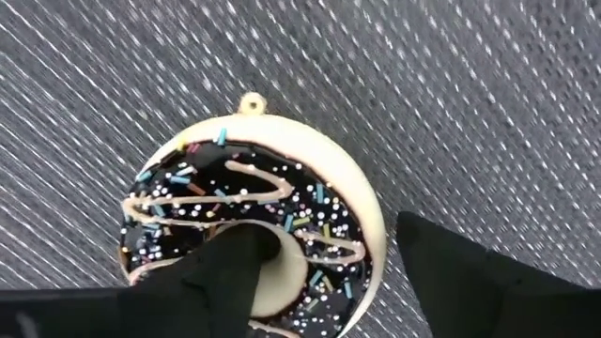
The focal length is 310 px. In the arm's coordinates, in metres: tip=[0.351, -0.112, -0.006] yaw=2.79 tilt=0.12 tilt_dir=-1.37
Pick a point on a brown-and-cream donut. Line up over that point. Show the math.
Brown-and-cream donut: at (273, 225)
Going straight down, the gripper lands at: (332, 223)
Error right in the image: about -0.018 m
Error up in the image: about 0.009 m
Image right, in the arm's axes = (cos(yaw), sin(yaw)) = (cos(2.79), sin(2.79)) = (-0.939, 0.344)
Image up, in the arm's axes = (-sin(yaw), cos(yaw)) = (-0.344, -0.939)
Move = error right * image right + error up * image up = -0.018 * (-0.939, 0.344) + 0.009 * (-0.344, -0.939) = (0.014, -0.015) m
Goal = tip + move = (0.351, -0.112) + (0.014, -0.015) = (0.365, -0.127) m
Length of the move = sqrt(0.014^2 + (-0.015)^2) = 0.021 m
Lined up to begin with (within 0.02 m)? 0.021 >= 0.02, so no
